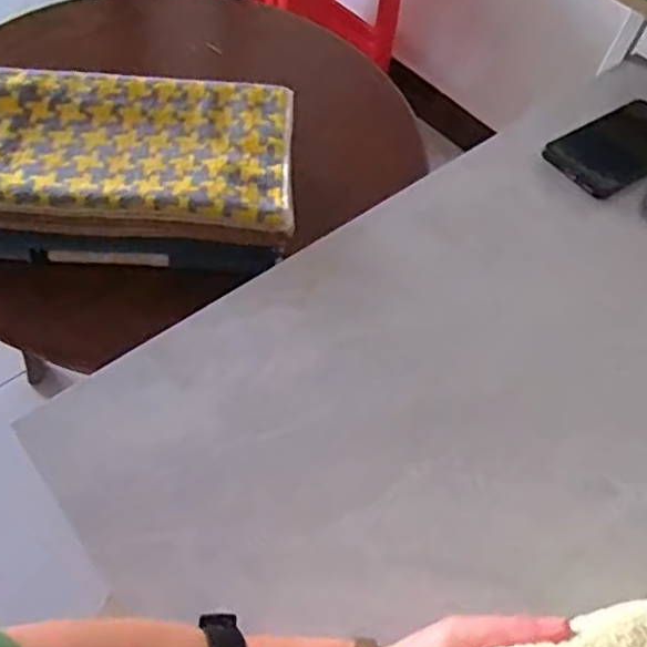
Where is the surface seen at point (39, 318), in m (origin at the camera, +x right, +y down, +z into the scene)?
(-0.270, -0.005, 0.647)

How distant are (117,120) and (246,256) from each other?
0.176 metres

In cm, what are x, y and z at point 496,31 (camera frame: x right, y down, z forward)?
(33.9, -57.9, 139.2)

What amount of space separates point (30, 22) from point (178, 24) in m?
0.175

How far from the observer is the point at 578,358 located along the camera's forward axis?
578 mm

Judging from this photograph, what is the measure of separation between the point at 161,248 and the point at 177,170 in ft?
0.236

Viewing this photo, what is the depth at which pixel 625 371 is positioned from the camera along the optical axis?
579 millimetres

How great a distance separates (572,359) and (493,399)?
0.080m

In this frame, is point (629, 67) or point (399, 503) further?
point (629, 67)

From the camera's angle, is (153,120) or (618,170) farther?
(618,170)

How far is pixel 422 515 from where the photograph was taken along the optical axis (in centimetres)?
49.7

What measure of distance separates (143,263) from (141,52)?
1.108 feet

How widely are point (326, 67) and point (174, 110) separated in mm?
265

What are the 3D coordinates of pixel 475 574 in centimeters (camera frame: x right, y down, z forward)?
(9.5, 15.9, 48.8)

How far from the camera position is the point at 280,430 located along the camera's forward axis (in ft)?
1.676

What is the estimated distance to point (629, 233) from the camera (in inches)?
25.97

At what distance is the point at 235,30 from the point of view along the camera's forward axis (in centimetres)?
82.9

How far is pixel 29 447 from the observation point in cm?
45.6

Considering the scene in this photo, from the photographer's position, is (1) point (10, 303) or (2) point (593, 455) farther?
(1) point (10, 303)

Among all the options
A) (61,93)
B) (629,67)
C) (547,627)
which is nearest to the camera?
(547,627)

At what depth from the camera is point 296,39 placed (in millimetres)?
831

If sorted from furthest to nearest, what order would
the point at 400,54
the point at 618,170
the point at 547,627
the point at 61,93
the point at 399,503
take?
the point at 400,54, the point at 618,170, the point at 61,93, the point at 399,503, the point at 547,627

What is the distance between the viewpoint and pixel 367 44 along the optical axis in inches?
55.70
